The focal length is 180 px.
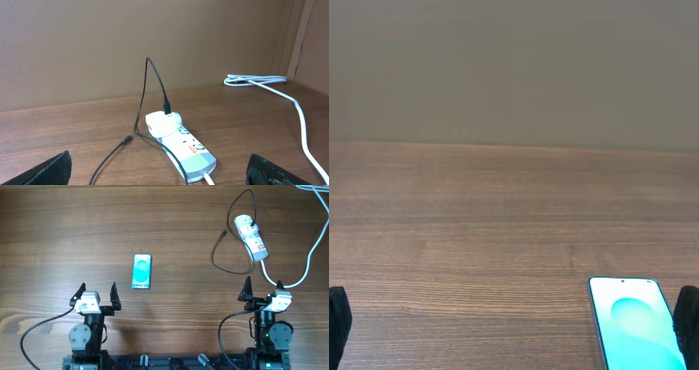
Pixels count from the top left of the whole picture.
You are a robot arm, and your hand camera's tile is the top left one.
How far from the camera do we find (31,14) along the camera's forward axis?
0.493 metres

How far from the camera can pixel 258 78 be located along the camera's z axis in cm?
63.8

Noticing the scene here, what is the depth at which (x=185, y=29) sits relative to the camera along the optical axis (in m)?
0.573

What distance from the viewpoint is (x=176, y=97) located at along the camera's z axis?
23.18 inches

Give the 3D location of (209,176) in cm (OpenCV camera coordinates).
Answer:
(7.6, 14.0, 30.4)

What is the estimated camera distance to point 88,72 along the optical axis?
0.581 metres

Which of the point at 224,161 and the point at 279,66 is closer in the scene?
the point at 224,161

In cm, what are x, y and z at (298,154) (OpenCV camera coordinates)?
(24.5, 11.3, 33.6)

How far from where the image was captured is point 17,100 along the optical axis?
0.583 m

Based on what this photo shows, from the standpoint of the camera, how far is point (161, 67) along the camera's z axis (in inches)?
24.13

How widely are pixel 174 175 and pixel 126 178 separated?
83 mm

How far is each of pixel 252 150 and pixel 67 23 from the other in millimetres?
567

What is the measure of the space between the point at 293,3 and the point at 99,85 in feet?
2.218

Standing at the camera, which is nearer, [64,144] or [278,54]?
[64,144]

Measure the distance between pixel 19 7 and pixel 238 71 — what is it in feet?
2.289

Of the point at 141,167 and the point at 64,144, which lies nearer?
the point at 141,167

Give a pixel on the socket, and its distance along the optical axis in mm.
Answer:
[182,146], 340 mm

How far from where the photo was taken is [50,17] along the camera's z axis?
1.653ft
